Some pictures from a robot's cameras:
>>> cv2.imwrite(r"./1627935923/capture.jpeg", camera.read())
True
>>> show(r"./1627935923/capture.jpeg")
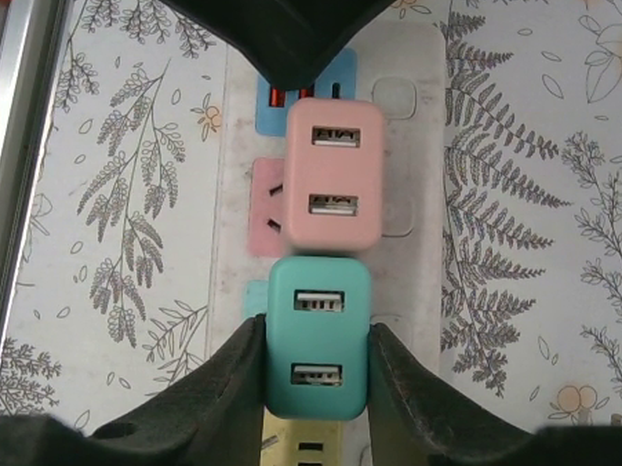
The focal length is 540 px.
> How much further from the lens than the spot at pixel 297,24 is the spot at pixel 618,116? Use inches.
3.2 in
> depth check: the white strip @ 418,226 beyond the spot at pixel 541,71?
no
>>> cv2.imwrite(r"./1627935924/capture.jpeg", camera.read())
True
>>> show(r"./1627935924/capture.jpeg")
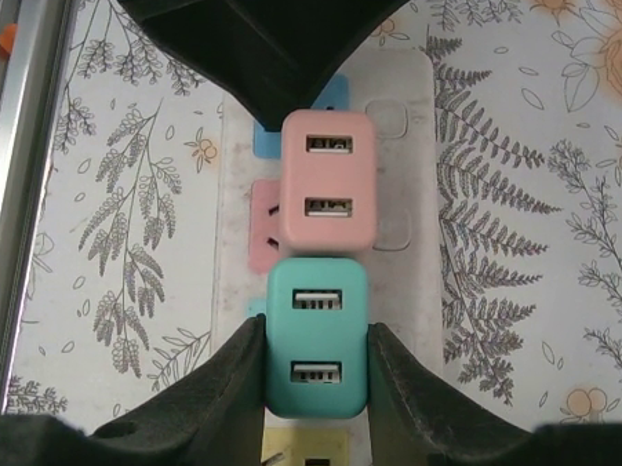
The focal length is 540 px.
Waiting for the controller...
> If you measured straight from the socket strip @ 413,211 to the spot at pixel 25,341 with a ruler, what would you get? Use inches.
6.0 in
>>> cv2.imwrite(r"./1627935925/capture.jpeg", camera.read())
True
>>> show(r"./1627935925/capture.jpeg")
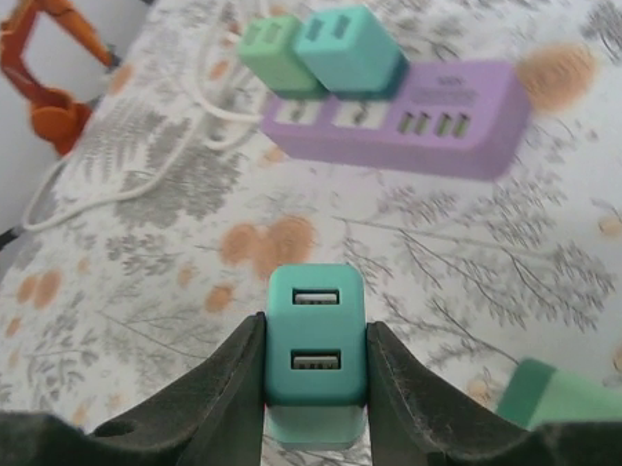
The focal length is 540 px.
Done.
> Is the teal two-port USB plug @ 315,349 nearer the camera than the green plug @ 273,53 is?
yes
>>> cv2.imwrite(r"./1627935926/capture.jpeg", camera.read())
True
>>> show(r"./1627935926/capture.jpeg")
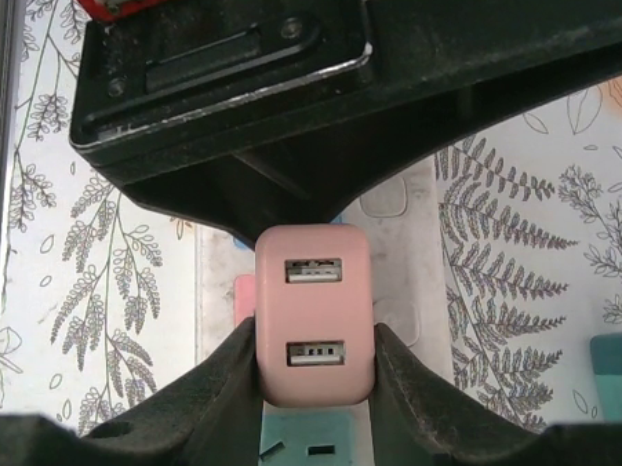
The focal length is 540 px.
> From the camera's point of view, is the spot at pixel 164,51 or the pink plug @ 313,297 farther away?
the pink plug @ 313,297
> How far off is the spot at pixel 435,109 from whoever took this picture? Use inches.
4.0 in
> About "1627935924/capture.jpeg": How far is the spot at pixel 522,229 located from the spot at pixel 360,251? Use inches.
4.4 in
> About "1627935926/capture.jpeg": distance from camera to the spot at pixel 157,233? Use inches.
7.8 in
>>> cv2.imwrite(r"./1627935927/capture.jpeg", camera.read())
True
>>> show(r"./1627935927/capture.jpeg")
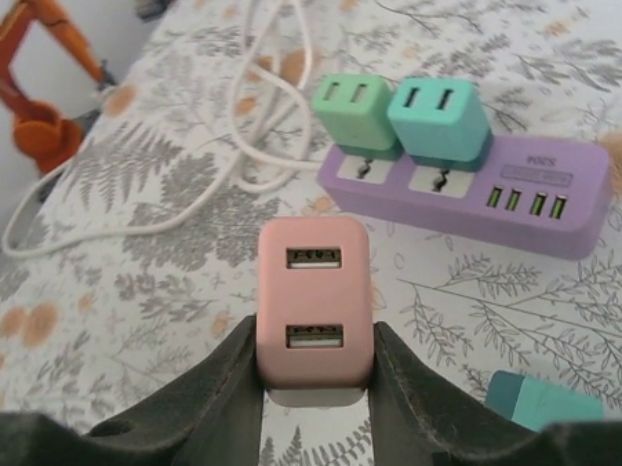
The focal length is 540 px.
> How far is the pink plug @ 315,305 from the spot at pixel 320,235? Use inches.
0.6 in
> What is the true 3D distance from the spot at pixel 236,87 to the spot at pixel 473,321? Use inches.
11.1 in
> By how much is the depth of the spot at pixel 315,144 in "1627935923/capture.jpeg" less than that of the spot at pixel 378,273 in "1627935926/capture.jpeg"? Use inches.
1.1 in
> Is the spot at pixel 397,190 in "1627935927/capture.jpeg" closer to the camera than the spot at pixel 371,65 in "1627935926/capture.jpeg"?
no
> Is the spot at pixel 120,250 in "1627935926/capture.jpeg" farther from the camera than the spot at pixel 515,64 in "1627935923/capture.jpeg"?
no
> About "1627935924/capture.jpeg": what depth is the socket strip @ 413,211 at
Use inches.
7.5 in
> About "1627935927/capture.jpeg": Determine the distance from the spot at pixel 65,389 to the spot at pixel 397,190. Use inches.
11.5 in
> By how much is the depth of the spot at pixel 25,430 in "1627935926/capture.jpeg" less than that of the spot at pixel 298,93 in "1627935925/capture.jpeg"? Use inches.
11.4 in
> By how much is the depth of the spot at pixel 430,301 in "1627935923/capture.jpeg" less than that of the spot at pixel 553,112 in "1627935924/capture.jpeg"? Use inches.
2.2 in
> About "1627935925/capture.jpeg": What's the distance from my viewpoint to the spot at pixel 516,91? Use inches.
10.0 in
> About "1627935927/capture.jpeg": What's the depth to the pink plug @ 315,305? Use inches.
4.7 in
